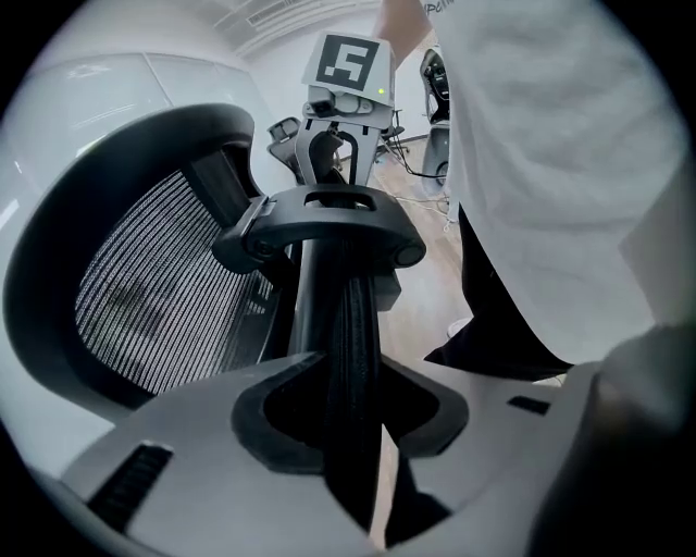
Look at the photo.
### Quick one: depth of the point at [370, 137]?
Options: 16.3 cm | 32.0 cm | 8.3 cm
16.3 cm

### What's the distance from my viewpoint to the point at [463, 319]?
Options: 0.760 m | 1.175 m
0.760 m

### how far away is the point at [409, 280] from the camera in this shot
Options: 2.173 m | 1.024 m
1.024 m

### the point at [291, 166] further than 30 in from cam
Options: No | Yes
Yes

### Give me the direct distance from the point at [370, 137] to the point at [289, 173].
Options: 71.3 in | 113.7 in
71.3 in

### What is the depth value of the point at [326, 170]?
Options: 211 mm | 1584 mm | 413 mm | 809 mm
211 mm

